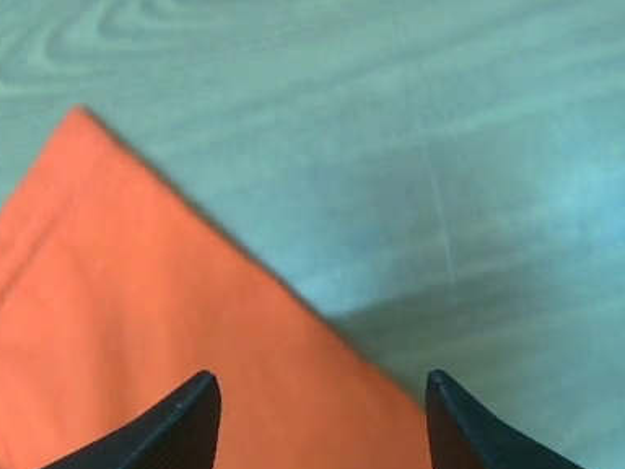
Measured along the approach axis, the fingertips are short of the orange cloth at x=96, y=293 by 53 millimetres.
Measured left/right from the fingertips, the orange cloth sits 73 millimetres to the left.
